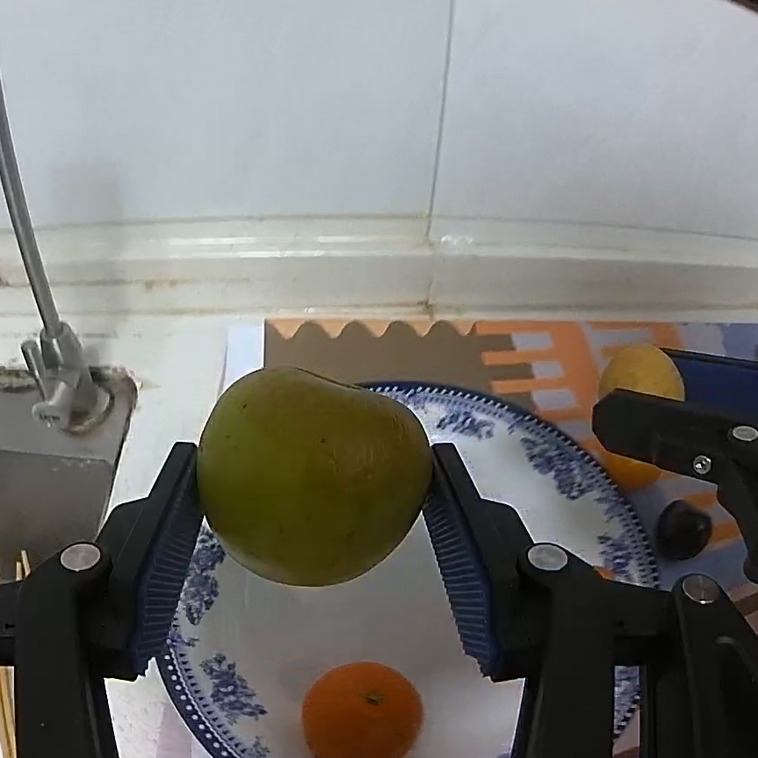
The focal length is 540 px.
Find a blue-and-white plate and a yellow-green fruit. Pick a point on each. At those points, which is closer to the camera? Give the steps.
Blue-and-white plate: at (248, 646), depth: about 17.8 cm
Yellow-green fruit: at (311, 472), depth: about 8.9 cm
Comparison: 8.9 < 17.8
Closer: yellow-green fruit
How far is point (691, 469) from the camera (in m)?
0.103
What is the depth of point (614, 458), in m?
0.235
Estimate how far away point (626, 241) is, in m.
0.351
